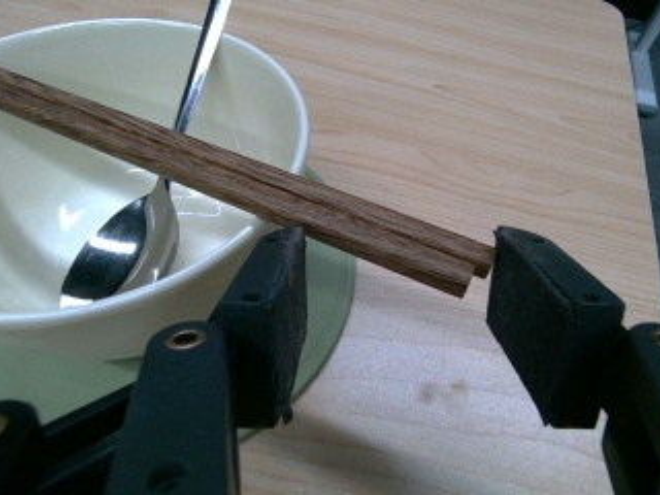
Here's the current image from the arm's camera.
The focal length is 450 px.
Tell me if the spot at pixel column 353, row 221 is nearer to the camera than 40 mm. No.
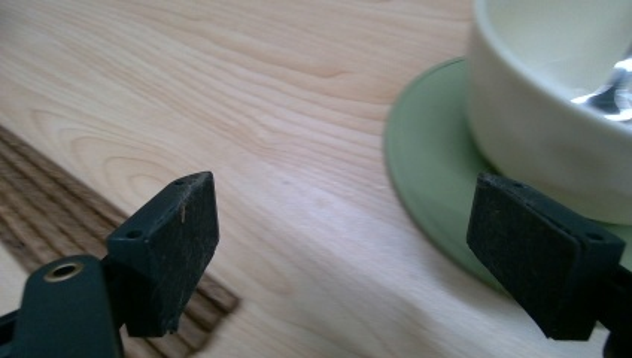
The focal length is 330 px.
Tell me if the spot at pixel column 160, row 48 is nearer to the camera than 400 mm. Yes.
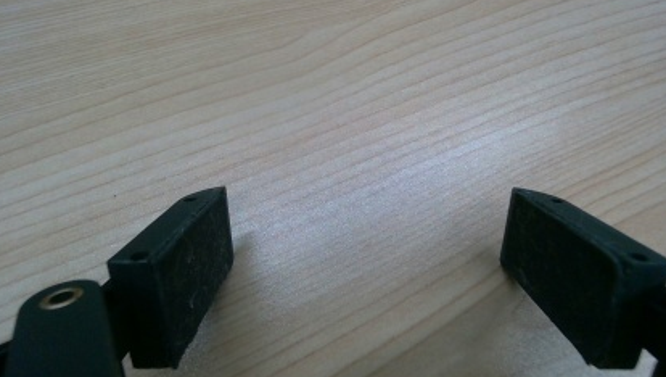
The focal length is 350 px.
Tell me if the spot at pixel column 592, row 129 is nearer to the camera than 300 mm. Yes.
